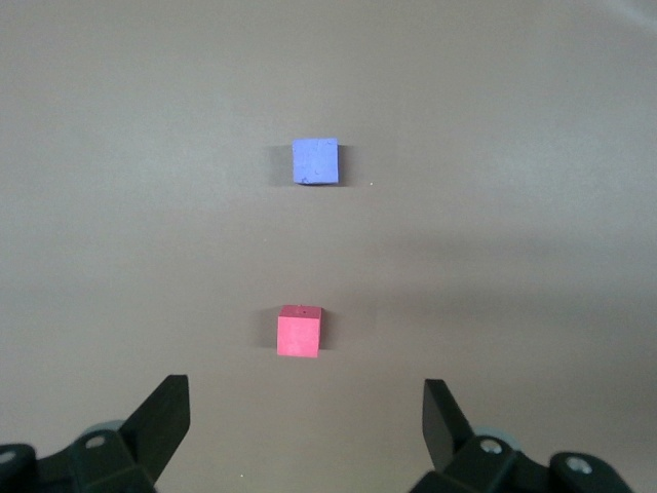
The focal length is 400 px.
how much do we shift the wrist sideways to center the fingers on the pinkish-red block
(Unit: inches) Answer: 1.4 inches to the left.
how far forward along the tool axis is the pinkish-red block relative to the finger tips
(Unit: inches) Answer: 15.9 inches.
